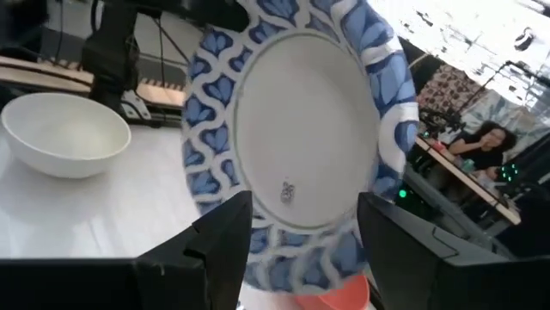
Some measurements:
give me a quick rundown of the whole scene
A blue and white patterned dish is tilted up in front of the black gripper fingers, over a white work surface. There's a plain white bowl on the left and a reddish-orange item partly hidden near the bottom. In the background on the right, a dark-haired person sits near a table, with green lights close by.

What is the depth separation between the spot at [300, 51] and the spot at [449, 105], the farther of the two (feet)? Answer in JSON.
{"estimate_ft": 9.4}

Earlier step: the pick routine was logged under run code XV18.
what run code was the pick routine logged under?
It was logged under run code XV18.

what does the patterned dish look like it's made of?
Glazed ceramic, by the look of it

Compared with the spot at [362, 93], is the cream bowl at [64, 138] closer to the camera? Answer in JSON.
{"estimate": false}

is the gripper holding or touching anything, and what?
Looks like a blue and white patterned plate

